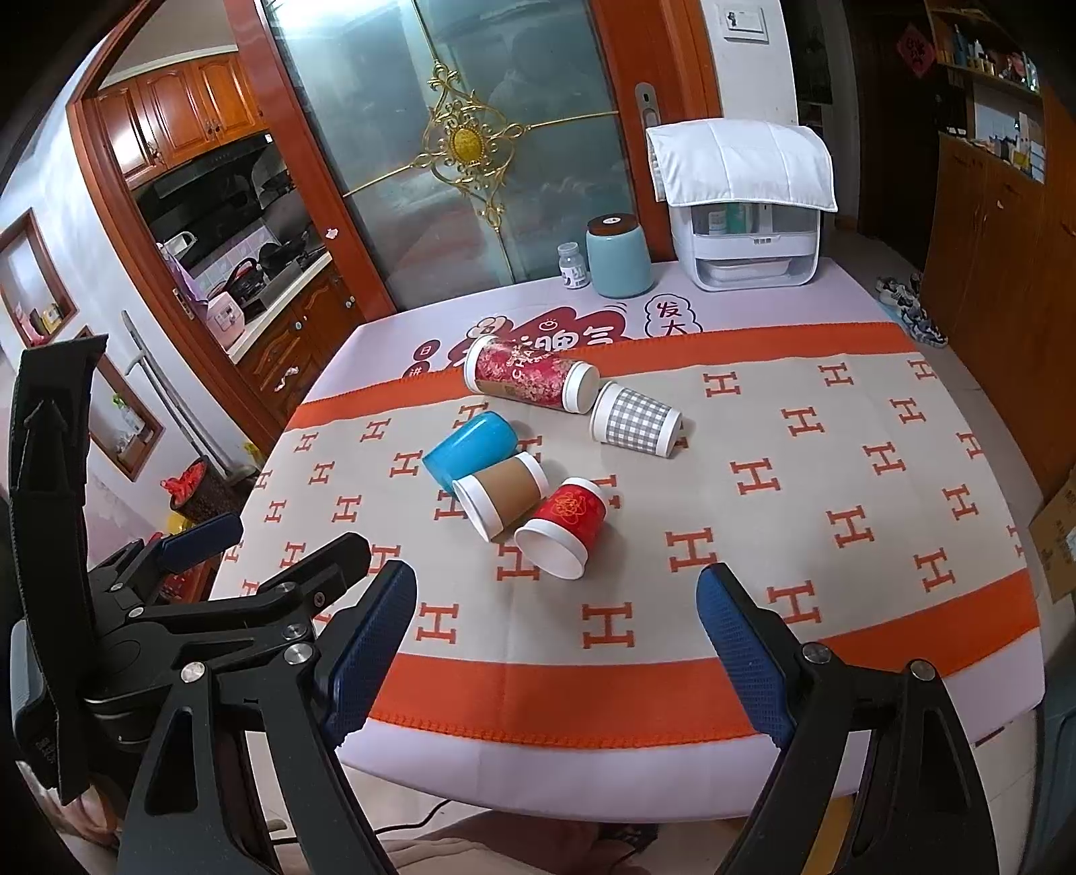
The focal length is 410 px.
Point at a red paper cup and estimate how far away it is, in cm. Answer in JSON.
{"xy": [558, 539], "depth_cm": 34.1}
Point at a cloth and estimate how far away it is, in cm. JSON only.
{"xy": [707, 159], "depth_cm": 44.9}
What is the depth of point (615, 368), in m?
0.559
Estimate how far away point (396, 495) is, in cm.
50.6
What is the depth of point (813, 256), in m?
0.550
